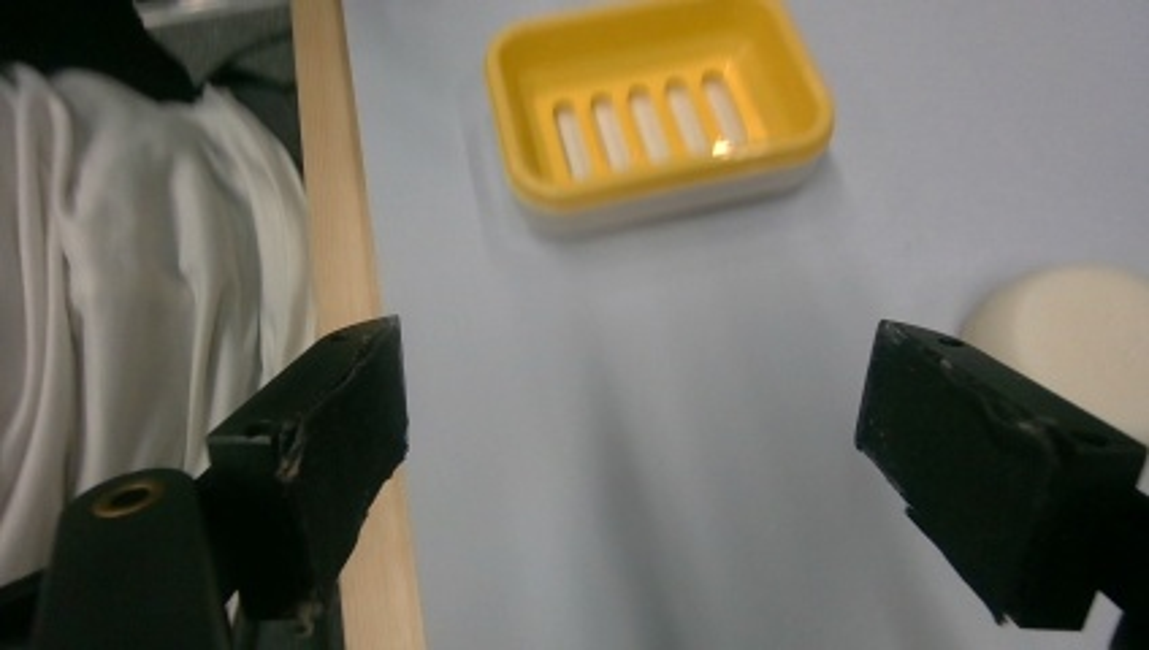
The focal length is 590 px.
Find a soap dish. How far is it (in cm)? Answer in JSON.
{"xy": [659, 104], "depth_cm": 26.4}
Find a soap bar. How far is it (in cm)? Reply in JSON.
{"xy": [1071, 318], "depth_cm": 19.3}
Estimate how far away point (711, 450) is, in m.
0.216
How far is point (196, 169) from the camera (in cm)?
29.0
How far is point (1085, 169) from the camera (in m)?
0.257
